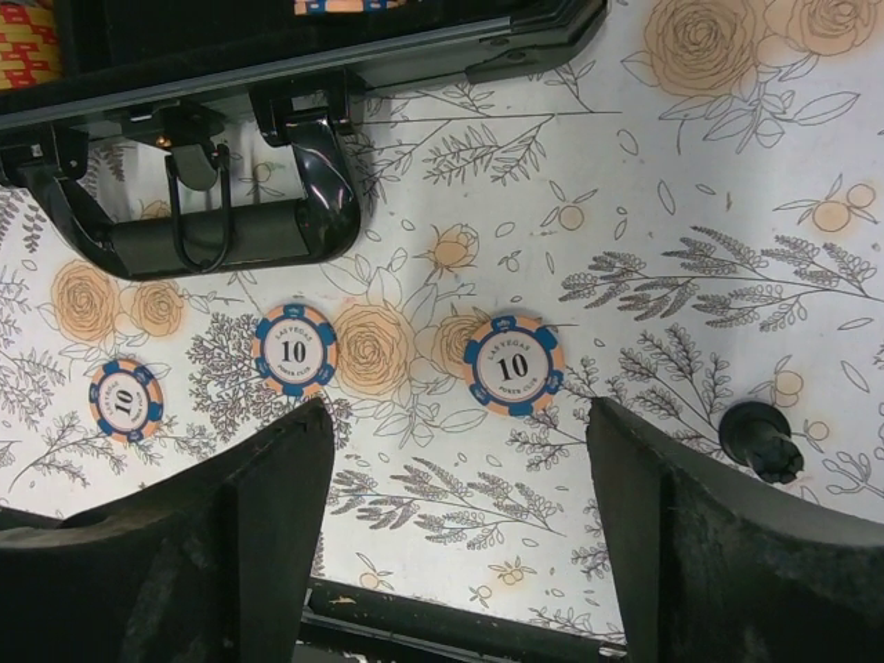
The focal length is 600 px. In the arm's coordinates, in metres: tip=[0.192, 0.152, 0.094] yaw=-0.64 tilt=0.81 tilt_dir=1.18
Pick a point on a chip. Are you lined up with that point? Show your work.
Chip: pixel (296, 348)
Spot straight below the gripper: (517, 363)
Offset right in the picture ≈ -0.095 m
Offset up in the picture ≈ 0.003 m
Picture right, in the arm's axes = (cos(yaw), sin(yaw)) = (cos(-0.64), sin(-0.64)) = (0.802, -0.597)
Picture up, in the arm's axes = (-sin(yaw), cos(yaw)) = (0.597, 0.802)
Move = offset right · picture right + offset up · picture up = -0.095 · (0.802, -0.597) + 0.003 · (0.597, 0.802) = (-0.074, 0.059) m
Goal = tip + move = (0.192, 0.152) + (-0.074, 0.059) = (0.118, 0.211) m
Length of the move = √((-0.074)² + 0.059²) = 0.095 m
Lined up (within 0.02 m)? 0.095 ≥ 0.02, so no
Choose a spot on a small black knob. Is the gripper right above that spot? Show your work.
Small black knob: pixel (760, 448)
Spot straight below the gripper: (517, 363)
Offset right in the picture ≈ 0.081 m
Offset up in the picture ≈ -0.020 m
Picture right, in the arm's axes = (cos(yaw), sin(yaw)) = (cos(-0.64), sin(-0.64)) = (0.802, -0.597)
Picture up, in the arm's axes = (-sin(yaw), cos(yaw)) = (0.597, 0.802)
Move = offset right · picture right + offset up · picture up = 0.081 · (0.802, -0.597) + (-0.020) · (0.597, 0.802) = (0.053, -0.064) m
Goal = tip + move = (0.192, 0.152) + (0.053, -0.064) = (0.245, 0.088) m
Length of the move = √(0.053² + (-0.064)²) = 0.083 m
Lined up (within 0.02 m)? 0.083 ≥ 0.02, so no
